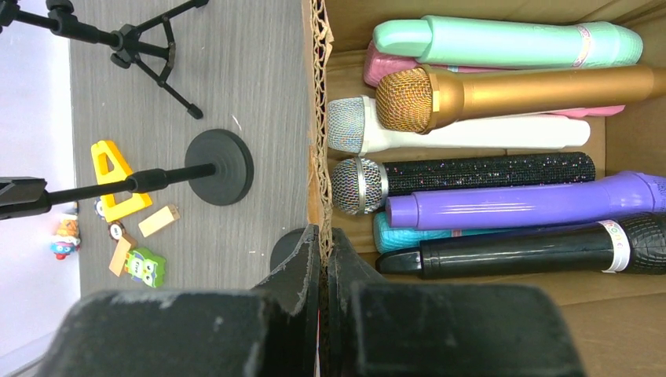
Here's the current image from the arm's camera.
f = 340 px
(1) Which is farther from the spot the photo was taken from, the spot at pixel [211, 345] or the spot at pixel [85, 226]?
Solution: the spot at pixel [85, 226]
(2) What's the distance to the spot at pixel [171, 177] from the camera position? A rough figure will do. Don't use digits.
Solution: forty centimetres
(3) What distance separates the spot at pixel [161, 159] from the camera? A rough figure will do. Don't use digits.
Solution: fifty-two centimetres
